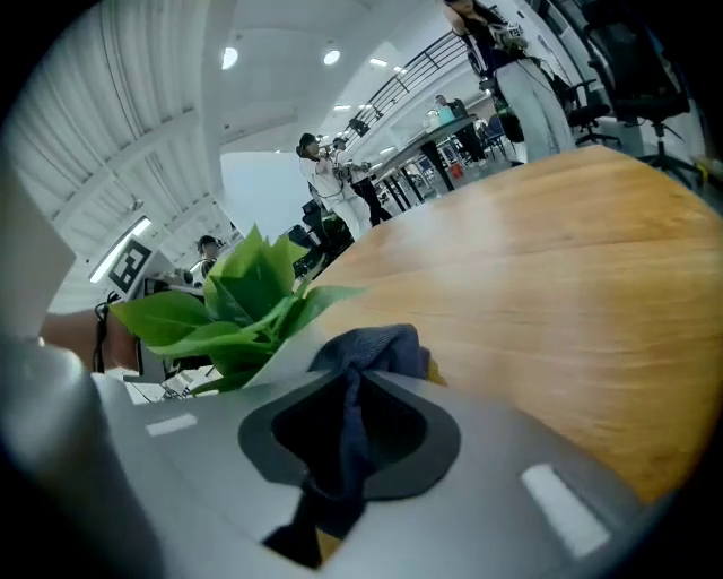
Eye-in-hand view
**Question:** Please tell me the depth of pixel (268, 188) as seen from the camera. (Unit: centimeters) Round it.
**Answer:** 298 cm

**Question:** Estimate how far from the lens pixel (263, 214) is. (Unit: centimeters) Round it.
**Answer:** 288 cm

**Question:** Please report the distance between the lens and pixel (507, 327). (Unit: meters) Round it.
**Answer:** 0.11 m

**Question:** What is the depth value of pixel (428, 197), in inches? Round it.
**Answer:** 114 in

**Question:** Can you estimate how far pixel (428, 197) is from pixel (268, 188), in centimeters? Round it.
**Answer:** 319 cm

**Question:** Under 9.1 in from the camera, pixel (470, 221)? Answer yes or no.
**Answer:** No

